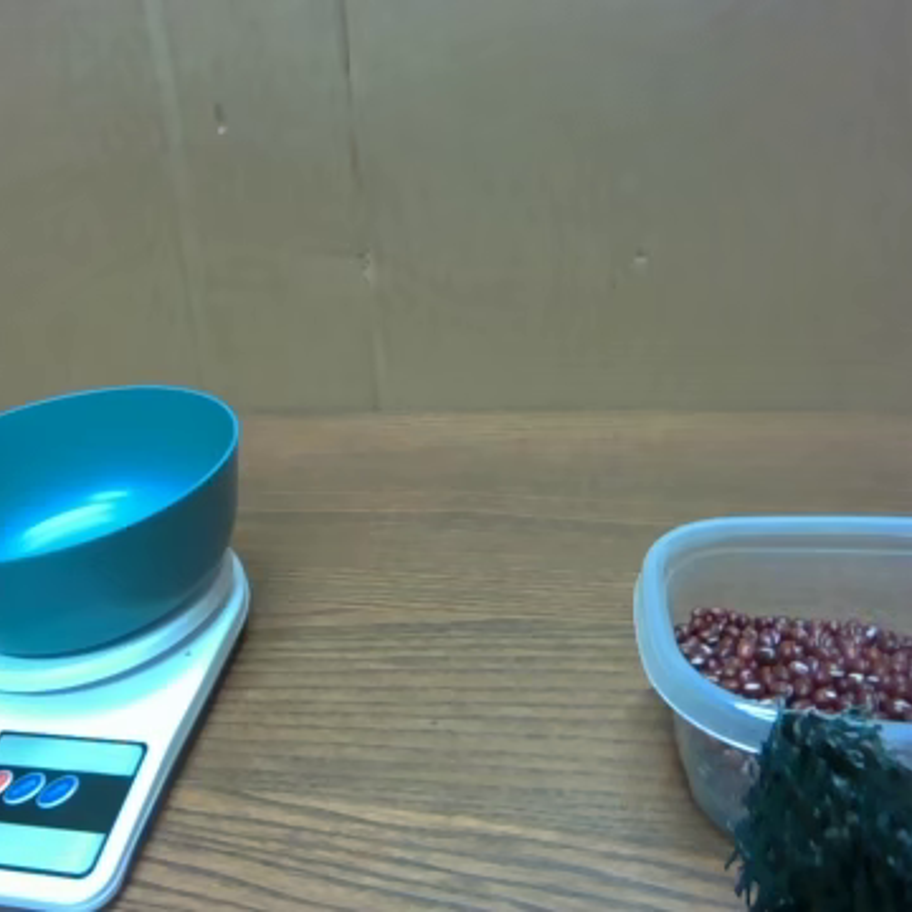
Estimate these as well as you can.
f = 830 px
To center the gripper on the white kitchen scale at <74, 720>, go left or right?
left
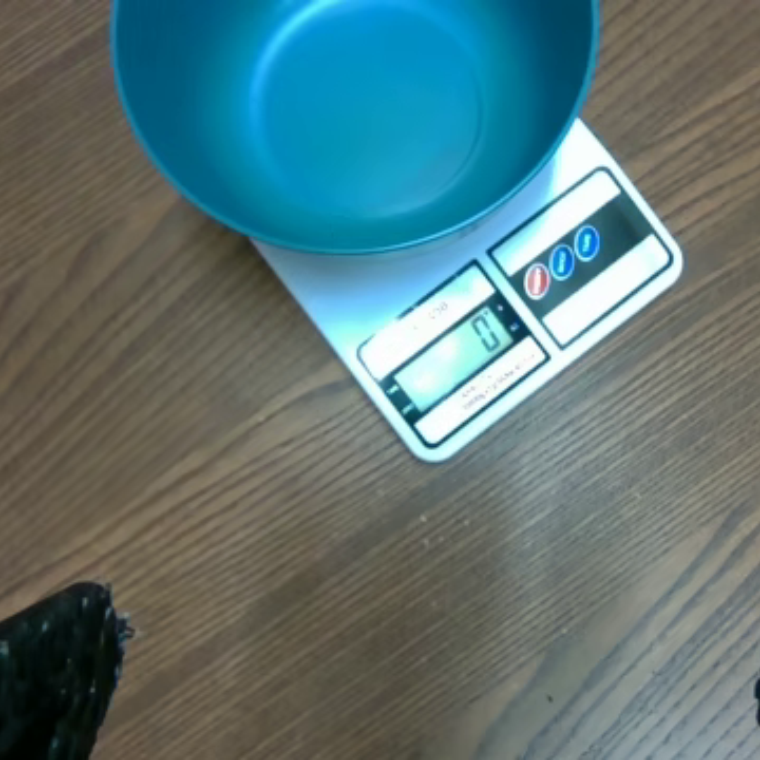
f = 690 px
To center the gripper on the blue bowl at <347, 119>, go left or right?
left
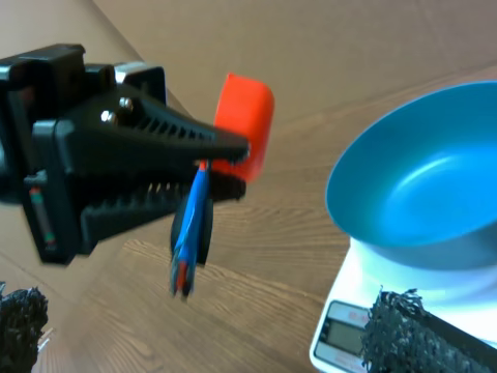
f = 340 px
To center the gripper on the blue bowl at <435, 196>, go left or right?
right
